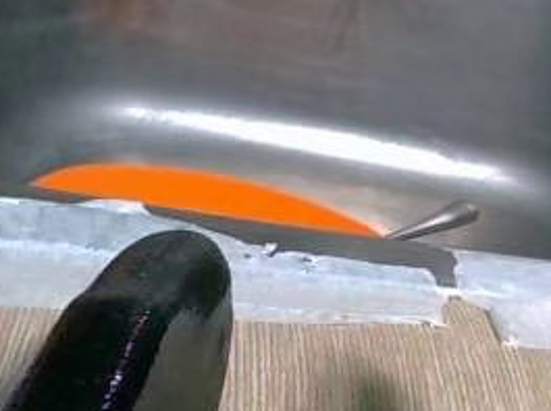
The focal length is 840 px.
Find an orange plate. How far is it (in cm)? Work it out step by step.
Position in the image: (235, 196)
Endpoints: (54, 171), (340, 212)
Size in pixels = √((340 − 54)² + (212 − 171)²) = 289 px
Physical size ≈ 16.6 cm
Distance = focal length × physical size / size in pixels = 840 × 16.6 / 289 = 48.2 cm
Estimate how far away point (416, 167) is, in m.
0.607
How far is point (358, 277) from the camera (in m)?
0.200
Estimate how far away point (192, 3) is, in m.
0.555
